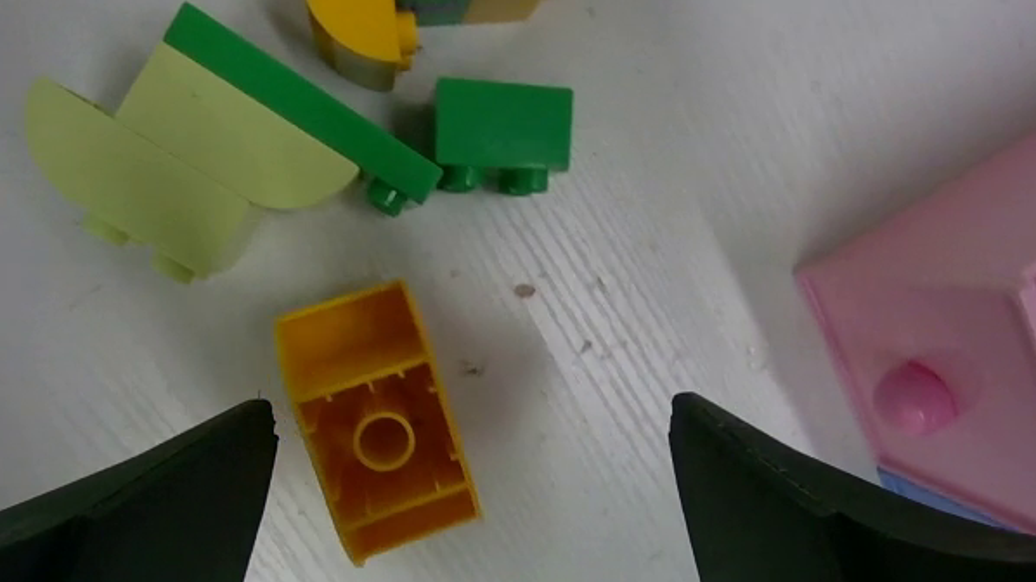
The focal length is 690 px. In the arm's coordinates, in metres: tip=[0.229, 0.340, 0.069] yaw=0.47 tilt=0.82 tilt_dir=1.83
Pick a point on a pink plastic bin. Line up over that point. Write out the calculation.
Pink plastic bin: at (929, 305)
Where the gripper would land: (443, 381)
Error right in the image ≈ 0.111 m
Error up in the image ≈ 0.021 m
Image right, in the arm's axes = (cos(yaw), sin(yaw)) = (cos(0.47), sin(0.47)) = (0.892, 0.453)
Image up, in the arm's axes = (-sin(yaw), cos(yaw)) = (-0.453, 0.892)
Move = error right × image right + error up × image up = 0.111 × (0.892, 0.453) + 0.021 × (-0.453, 0.892) = (0.089, 0.069) m
Goal = tip + move = (0.229, 0.340) + (0.089, 0.069) = (0.318, 0.409) m
Length of the move = √(0.089² + 0.069²) = 0.113 m
Lined up before the move (within 0.02 m)? 0.113 ≥ 0.02, so no
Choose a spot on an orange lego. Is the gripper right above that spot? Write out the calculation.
Orange lego: at (362, 383)
Where the gripper would land: (443, 381)
Error right in the image ≈ -0.022 m
Error up in the image ≈ 0.007 m
Image right, in the arm's axes = (cos(yaw), sin(yaw)) = (cos(0.47), sin(0.47)) = (0.892, 0.453)
Image up, in the arm's axes = (-sin(yaw), cos(yaw)) = (-0.453, 0.892)
Move = error right × image right + error up × image up = -0.022 × (0.892, 0.453) + 0.007 × (-0.453, 0.892) = (-0.023, -0.004) m
Goal = tip + move = (0.229, 0.340) + (-0.023, -0.004) = (0.206, 0.336) m
Length of the move = √((-0.023)² + (-0.004)²) = 0.023 m
Lined up (within 0.02 m)? 0.023 ≥ 0.02, so no
